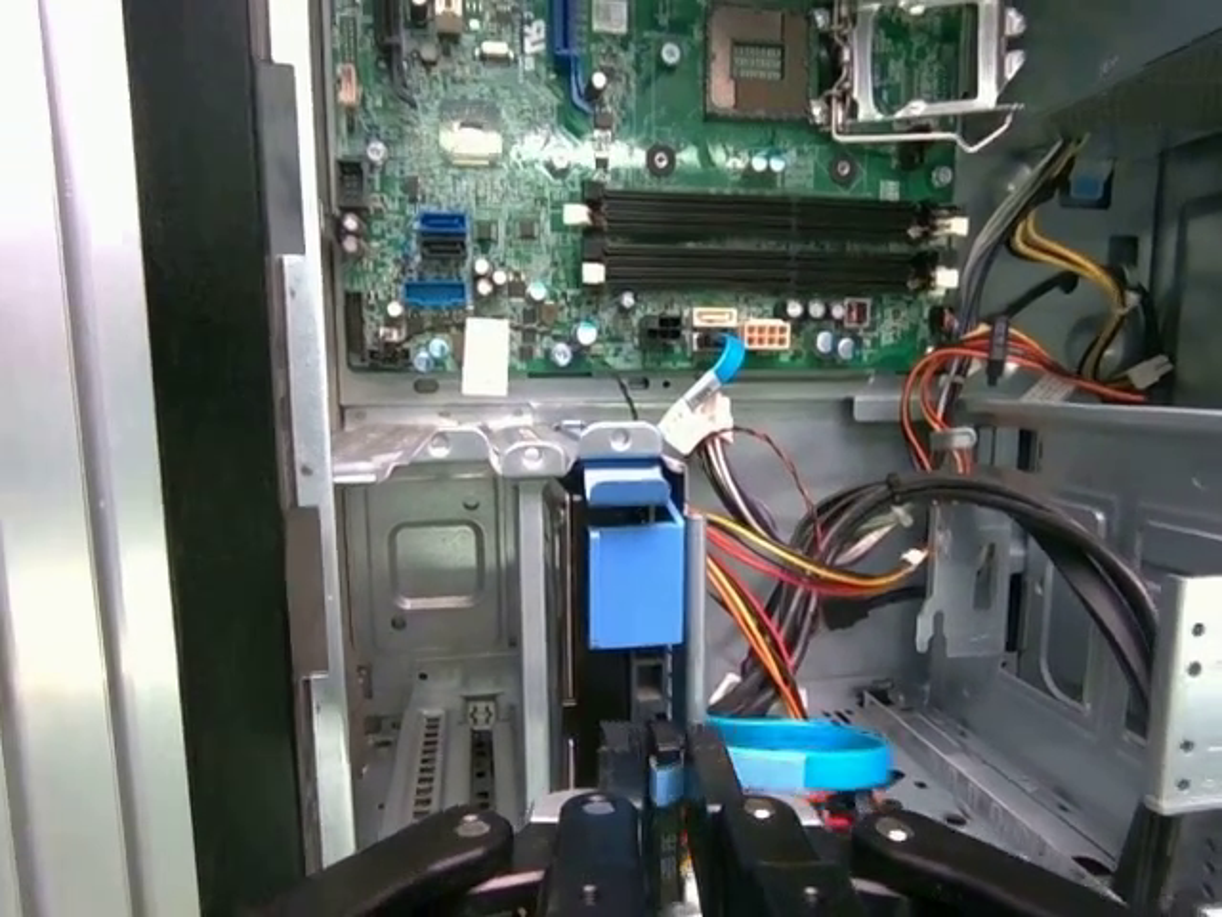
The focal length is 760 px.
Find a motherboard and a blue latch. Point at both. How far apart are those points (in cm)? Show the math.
Motherboard: pixel (613, 176), depth ~ 28.5 cm
Blue latch: pixel (638, 554), depth ~ 15.9 cm
Gap in the image plane ~ 12.9 cm
Depth gap = 28.5 - 15.9 = 12.6 cm
Distance = sqrt(gap in the image plane**2 + depth gap**2) = sqrt(12.9**2 + 12.6**2) = 18.0 cm
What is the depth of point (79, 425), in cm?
12.2
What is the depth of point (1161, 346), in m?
0.334
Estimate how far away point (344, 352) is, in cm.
27.6
